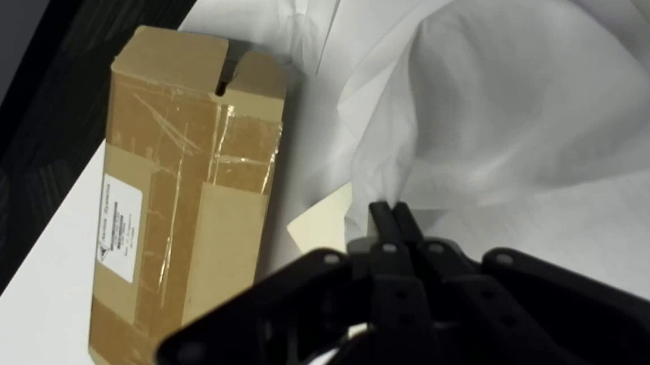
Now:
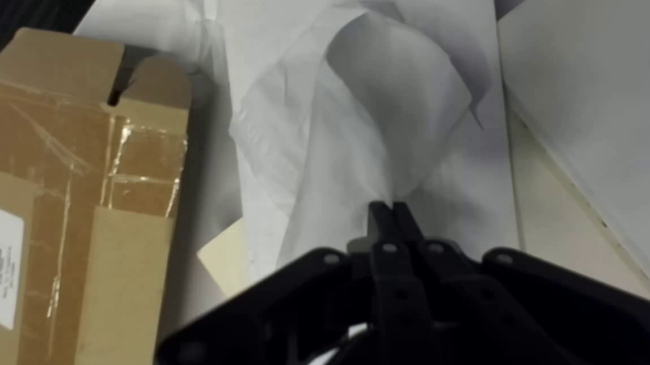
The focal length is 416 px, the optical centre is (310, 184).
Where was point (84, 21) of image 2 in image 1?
[188, 17]
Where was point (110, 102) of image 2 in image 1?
[218, 92]
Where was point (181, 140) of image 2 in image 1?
[277, 126]
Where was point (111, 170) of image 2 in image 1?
[217, 152]
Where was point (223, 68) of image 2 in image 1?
[312, 59]
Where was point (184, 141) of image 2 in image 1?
[280, 128]
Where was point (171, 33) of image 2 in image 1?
[265, 27]
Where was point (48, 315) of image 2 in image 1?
[161, 272]
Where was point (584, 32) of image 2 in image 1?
out of view
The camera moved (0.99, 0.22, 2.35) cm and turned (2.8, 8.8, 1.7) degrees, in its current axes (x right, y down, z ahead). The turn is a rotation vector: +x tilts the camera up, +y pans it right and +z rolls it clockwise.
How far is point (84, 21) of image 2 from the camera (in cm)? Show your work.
In image 1: (188, 17)
Lens distortion: small
Without the rotation = (188, 17) rotated by (-2.8, -8.8, -1.7) degrees = (113, 36)
Disparity in x = 113 − 84 = 29 px
Pixels from centre = 113 − 310 = -197 px
Depth = (focal length × move right − pixels from centre × move ahead) ÷ disparity = (416 × 0.99 − (-197) × 2.35) ÷ 29 = (411.84 − (-462.95)) ÷ 29 = 874.79 ÷ 29 = 30.2 cm
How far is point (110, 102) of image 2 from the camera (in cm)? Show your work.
In image 1: (218, 92)
Lens distortion: small
Without the rotation = (218, 92) rotated by (-2.8, -8.8, -1.7) degrees = (147, 113)
Disparity in x = 147 − 110 = 37 px
Pixels from centre = 147 − 310 = -163 px
Depth = (focal length × move right − pixels from centre × move ahead) ÷ disparity = (416 × 0.99 − (-163) × 2.35) ÷ 37 = (411.84 − (-383.05)) ÷ 37 = 794.89 ÷ 37 = 21.5 cm
